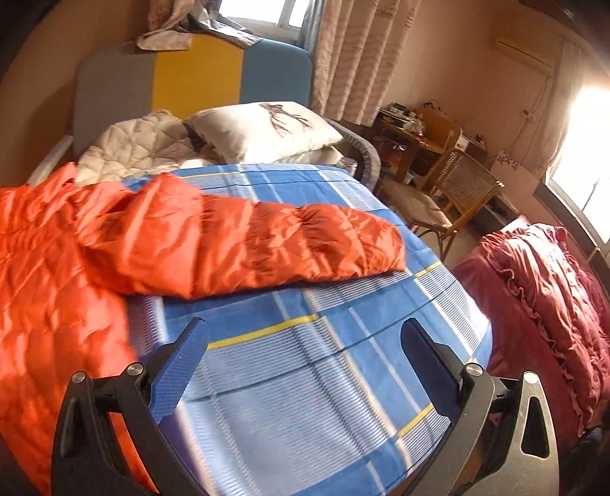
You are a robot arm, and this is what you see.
how far away is point (x=384, y=190) from the camera in this shot
A) 310 millimetres
B) 1040 millimetres
C) 568 millimetres

B

What's the additional depth of point (x=264, y=76) compared with point (x=126, y=345)?
A) 305 millimetres
B) 657 millimetres

B

Of point (x=364, y=178) and point (x=179, y=439), which lies nearer to the camera?
A) point (x=364, y=178)
B) point (x=179, y=439)

B

whats closer to the camera point (x=363, y=328) or point (x=364, y=80)
A) point (x=364, y=80)
B) point (x=363, y=328)

B

